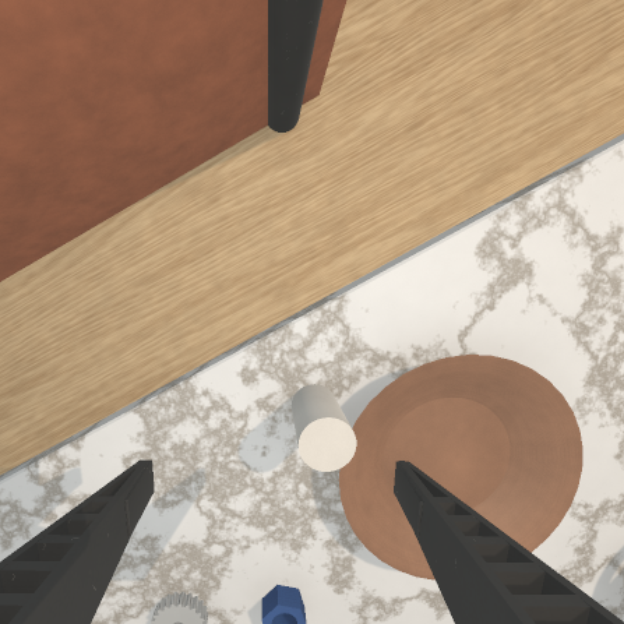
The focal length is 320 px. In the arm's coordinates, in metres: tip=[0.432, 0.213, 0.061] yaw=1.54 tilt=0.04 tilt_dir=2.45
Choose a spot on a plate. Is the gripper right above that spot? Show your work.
Plate: at (465, 447)
Going straight down, the gripper lands at: (270, 367)
Offset right in the image: about 0.150 m
Offset up in the image: about -0.062 m
Image right, in the arm's axes = (cos(yaw), sin(yaw)) = (cos(1.54), sin(1.54)) = (0.031, 1.000)
Image up, in the arm's axes = (-sin(yaw), cos(yaw)) = (-1.000, 0.031)
Move = offset right * image right + offset up * image up = 0.150 * (0.031, 1.000) + (-0.062) * (-1.000, 0.031) = (0.067, 0.148) m
New position = tip + move = (0.432, 0.213) + (0.067, 0.148) = (0.499, 0.361) m
Distance to move = sqrt(0.067^2 + 0.148^2) = 0.162 m
Lined up (within 0.02 m)? 0.162 >= 0.02, so no
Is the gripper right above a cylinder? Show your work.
Cylinder: at (321, 429)
Going straight down, the gripper lands at: (270, 367)
Offset right in the image: about 0.030 m
Offset up in the image: about -0.020 m
Image right, in the arm's axes = (cos(yaw), sin(yaw)) = (cos(1.54), sin(1.54)) = (0.031, 1.000)
Image up, in the arm's axes = (-sin(yaw), cos(yaw)) = (-1.000, 0.031)
Move = offset right * image right + offset up * image up = 0.030 * (0.031, 1.000) + (-0.020) * (-1.000, 0.031) = (0.021, 0.029) m
New position = tip + move = (0.432, 0.213) + (0.021, 0.029) = (0.453, 0.242) m
Distance to move = sqrt(0.021^2 + 0.029^2) = 0.036 m
Lined up (within 0.02 m)? 0.036 >= 0.02, so no
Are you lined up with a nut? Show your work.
Nut: at (284, 623)
Going straight down, the gripper lands at: (270, 367)
Offset right in the image: about 0.013 m
Offset up in the image: about -0.214 m
Image right, in the arm's axes = (cos(yaw), sin(yaw)) = (cos(1.54), sin(1.54)) = (0.031, 1.000)
Image up, in the arm's axes = (-sin(yaw), cos(yaw)) = (-1.000, 0.031)
Move = offset right * image right + offset up * image up = 0.013 * (0.031, 1.000) + (-0.214) * (-1.000, 0.031) = (0.214, 0.006) m
New position = tip + move = (0.432, 0.213) + (0.214, 0.006) = (0.646, 0.219) m
Distance to move = sqrt(0.214^2 + 0.006^2) = 0.214 m
Lined up (within 0.02 m)? 0.214 >= 0.02, so no
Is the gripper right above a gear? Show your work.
Gear: at (179, 620)
Going straight down, the gripper lands at: (270, 367)
Offset right in the image: about -0.071 m
Offset up in the image: about -0.207 m
Image right, in the arm's axes = (cos(yaw), sin(yaw)) = (cos(1.54), sin(1.54)) = (0.031, 1.000)
Image up, in the arm's axes = (-sin(yaw), cos(yaw)) = (-1.000, 0.031)
Move = offset right * image right + offset up * image up = -0.071 * (0.031, 1.000) + (-0.207) * (-1.000, 0.031) = (0.205, -0.077) m
New position = tip + move = (0.432, 0.213) + (0.205, -0.077) = (0.637, 0.136) m
Distance to move = sqrt(0.205^2 + (-0.077)^2) = 0.219 m
Lined up (within 0.02 m)? 0.219 >= 0.02, so no
